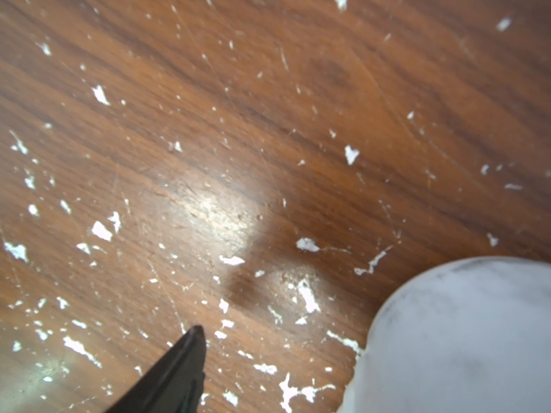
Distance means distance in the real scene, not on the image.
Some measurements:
Measured point to point, the spot at (335, 30) and the spot at (419, 186) are 5.4 centimetres apart.
The camera is separated from the spot at (419, 186) by 7.8 centimetres.
The image puts the spot at (508, 235) at a depth of 7.8 centimetres.
Looking through the camera, the spot at (131, 261) is about 11.4 centimetres away.
The depth at the spot at (375, 120) is 7.5 centimetres.
Relative to the camera, the spot at (335, 30) sits at a depth of 7.0 centimetres.
In terms of distance to the camera, between the spot at (75, 15) and the spot at (165, 382) the larger belongs to the spot at (75, 15).
